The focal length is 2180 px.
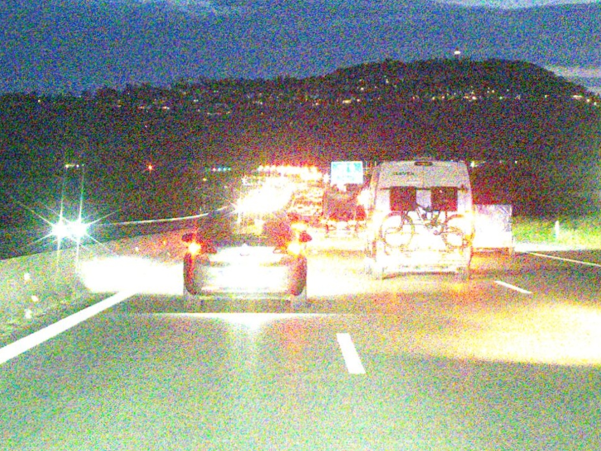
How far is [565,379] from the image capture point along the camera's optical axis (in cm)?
1961

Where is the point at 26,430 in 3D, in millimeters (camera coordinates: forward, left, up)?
(15193, 1911, -1422)

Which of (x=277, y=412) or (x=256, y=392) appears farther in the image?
(x=256, y=392)

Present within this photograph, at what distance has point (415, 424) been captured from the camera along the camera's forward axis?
15.6m

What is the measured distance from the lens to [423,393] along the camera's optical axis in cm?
1819

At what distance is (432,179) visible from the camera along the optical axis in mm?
43060

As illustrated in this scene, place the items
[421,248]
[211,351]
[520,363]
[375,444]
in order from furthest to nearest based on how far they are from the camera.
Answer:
1. [421,248]
2. [211,351]
3. [520,363]
4. [375,444]

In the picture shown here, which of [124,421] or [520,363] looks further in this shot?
[520,363]

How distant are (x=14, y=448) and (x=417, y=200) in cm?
2935

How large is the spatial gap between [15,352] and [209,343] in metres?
2.56

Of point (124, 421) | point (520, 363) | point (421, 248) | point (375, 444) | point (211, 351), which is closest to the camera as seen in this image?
point (375, 444)

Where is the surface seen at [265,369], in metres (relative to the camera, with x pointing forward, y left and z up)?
(20.76, 0.34, -1.36)

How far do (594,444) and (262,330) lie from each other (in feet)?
41.7

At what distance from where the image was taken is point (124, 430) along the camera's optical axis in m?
15.0

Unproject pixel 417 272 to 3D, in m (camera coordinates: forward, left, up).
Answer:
(43.88, -2.36, -0.94)

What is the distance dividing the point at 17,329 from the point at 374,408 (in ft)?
33.9

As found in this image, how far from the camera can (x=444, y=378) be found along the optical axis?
19829mm

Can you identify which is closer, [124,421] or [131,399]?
[124,421]

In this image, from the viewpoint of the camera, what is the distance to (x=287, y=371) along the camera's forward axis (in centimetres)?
2018

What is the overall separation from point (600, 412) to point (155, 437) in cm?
381

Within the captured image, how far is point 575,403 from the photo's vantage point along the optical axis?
56.7 ft

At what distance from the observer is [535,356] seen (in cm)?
2252

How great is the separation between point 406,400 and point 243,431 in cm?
273
